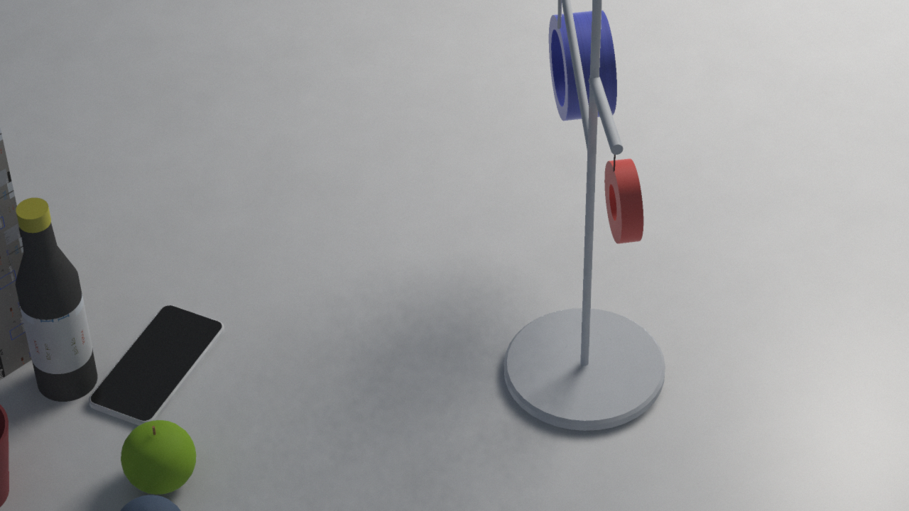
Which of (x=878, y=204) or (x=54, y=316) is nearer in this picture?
(x=54, y=316)

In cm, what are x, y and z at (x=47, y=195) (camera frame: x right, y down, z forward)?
(-44.4, -6.5, 235.1)

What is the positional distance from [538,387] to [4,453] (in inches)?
20.29

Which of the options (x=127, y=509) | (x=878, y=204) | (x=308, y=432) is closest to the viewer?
(x=127, y=509)

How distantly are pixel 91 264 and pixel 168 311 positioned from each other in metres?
0.120

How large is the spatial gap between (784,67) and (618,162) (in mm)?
704

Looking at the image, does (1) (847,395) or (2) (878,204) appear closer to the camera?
(1) (847,395)

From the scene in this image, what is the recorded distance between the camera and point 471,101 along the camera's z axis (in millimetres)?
2455

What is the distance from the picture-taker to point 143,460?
1.998 metres

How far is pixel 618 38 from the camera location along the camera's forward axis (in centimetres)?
253.4

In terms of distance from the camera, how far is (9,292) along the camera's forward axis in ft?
6.879

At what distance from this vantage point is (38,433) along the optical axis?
2100 millimetres

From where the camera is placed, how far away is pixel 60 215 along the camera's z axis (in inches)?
91.64

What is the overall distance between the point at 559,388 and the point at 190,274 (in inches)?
16.57

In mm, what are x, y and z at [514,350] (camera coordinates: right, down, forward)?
(60, 95, 2150)

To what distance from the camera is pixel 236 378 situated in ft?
7.047

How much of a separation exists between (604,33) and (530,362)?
1.094 feet

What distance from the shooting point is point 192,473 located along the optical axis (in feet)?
6.664

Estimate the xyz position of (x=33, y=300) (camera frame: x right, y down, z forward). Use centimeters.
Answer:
(-39.8, 4.3, 203.5)

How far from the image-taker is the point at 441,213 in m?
2.319

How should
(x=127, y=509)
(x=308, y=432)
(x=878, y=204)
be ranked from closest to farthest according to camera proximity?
(x=127, y=509) < (x=308, y=432) < (x=878, y=204)

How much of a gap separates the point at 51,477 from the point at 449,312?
437mm

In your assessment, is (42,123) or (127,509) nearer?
(127,509)
